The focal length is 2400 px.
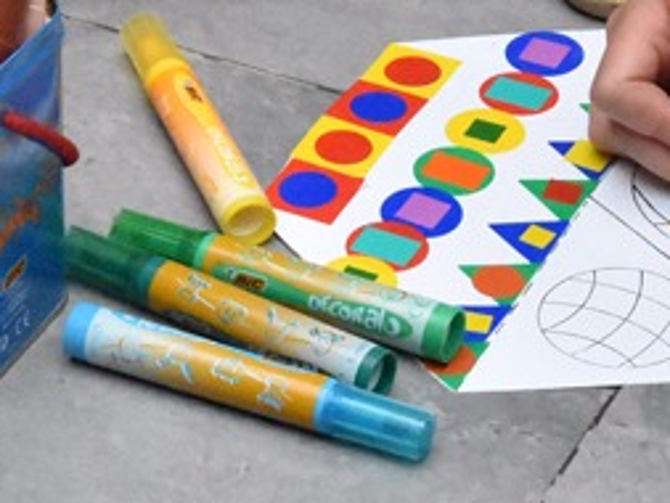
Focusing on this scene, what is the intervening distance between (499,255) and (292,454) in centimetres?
17

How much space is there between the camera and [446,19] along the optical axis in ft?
4.35

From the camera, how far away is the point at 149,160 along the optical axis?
121 centimetres

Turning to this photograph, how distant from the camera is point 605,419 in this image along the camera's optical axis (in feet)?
3.53

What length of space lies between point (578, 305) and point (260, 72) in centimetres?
24

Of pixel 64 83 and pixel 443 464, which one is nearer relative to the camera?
pixel 443 464

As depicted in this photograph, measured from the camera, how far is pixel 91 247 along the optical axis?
1.11 meters

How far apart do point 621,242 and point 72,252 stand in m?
0.27

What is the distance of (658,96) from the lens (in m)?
1.18

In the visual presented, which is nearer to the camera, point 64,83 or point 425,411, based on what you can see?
point 425,411

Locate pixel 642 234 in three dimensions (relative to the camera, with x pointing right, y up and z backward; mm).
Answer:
(149, 8, -1179)

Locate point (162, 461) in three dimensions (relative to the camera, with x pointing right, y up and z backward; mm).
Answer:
(-75, -92, -1038)

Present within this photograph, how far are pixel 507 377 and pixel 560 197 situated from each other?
0.14 metres

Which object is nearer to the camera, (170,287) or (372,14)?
(170,287)

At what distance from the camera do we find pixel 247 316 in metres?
1.08

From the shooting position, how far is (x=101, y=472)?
103 cm

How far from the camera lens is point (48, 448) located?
1.04m

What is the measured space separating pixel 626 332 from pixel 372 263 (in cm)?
12

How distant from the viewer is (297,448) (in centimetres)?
105

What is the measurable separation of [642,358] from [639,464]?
68 millimetres

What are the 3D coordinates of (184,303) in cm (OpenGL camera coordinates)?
(-7, -2, -109)
